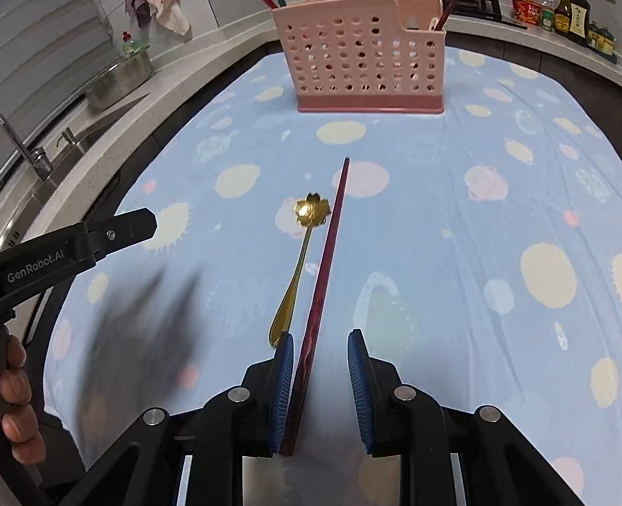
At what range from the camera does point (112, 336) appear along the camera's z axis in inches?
7.72

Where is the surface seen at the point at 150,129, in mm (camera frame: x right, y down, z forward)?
(-271, -212, 391)

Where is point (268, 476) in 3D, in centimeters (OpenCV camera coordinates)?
(-2.5, 12.1, 11.8)

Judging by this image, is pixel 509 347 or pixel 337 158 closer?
pixel 509 347

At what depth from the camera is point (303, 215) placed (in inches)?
8.34

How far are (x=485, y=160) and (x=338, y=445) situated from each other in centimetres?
25.9

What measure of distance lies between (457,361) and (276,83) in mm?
466

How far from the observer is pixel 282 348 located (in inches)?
4.19

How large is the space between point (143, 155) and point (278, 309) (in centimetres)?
39.6

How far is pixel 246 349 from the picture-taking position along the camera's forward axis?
6.59 inches

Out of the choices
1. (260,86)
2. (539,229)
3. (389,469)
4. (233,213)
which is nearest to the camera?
(389,469)

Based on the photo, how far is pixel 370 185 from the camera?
226mm

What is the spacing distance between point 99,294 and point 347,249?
24.9cm

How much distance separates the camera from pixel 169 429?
0.060 meters

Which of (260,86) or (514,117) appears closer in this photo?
(514,117)

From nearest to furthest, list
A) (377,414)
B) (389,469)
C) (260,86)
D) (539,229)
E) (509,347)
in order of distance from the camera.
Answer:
(377,414), (389,469), (509,347), (539,229), (260,86)

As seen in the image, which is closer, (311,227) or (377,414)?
(377,414)

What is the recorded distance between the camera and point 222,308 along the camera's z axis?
0.189 m

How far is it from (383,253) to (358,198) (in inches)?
2.20

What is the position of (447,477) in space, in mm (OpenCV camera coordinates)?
(30, 49, 42)

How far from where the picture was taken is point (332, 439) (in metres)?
0.126

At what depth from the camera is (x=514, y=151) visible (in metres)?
0.220

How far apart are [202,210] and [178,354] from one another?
0.139 meters
